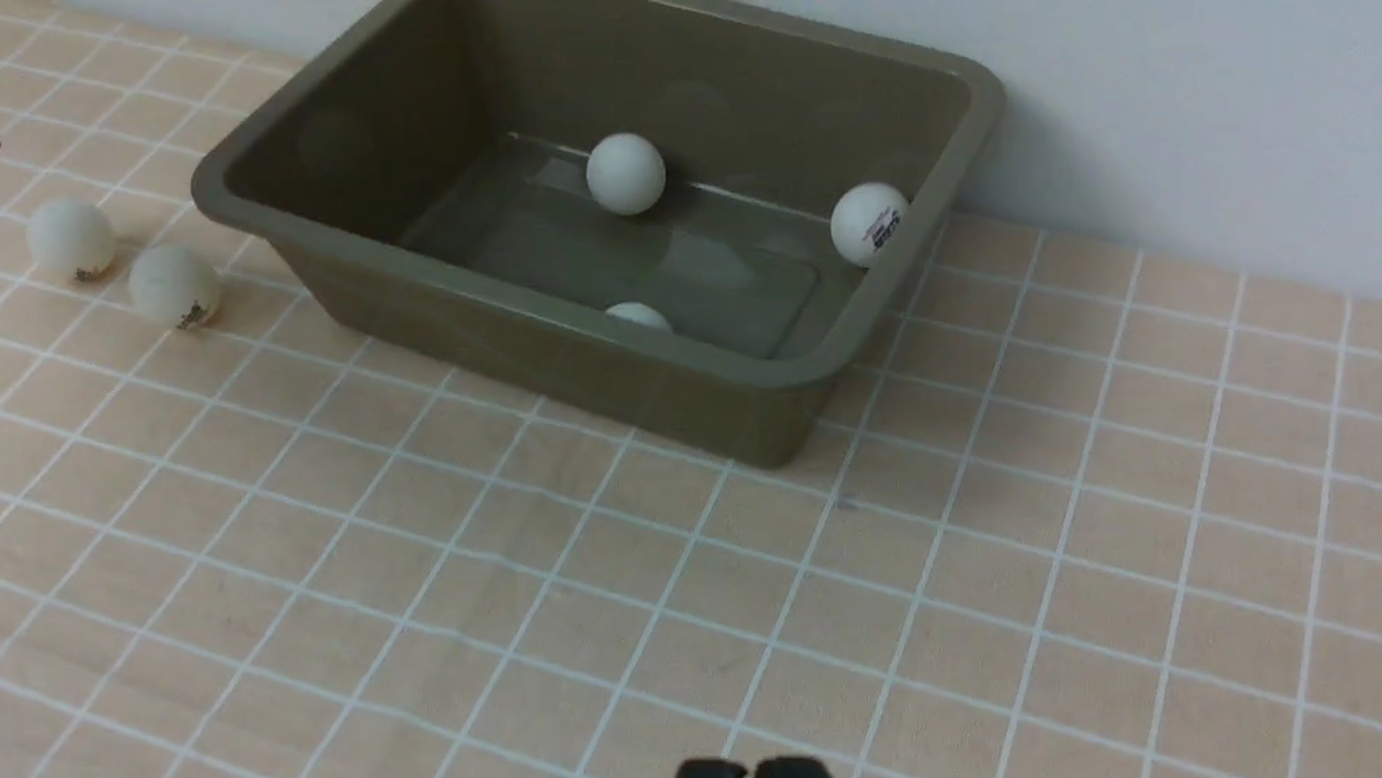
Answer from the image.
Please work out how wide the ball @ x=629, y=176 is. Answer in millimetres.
40 mm

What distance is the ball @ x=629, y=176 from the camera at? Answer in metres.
0.63 m

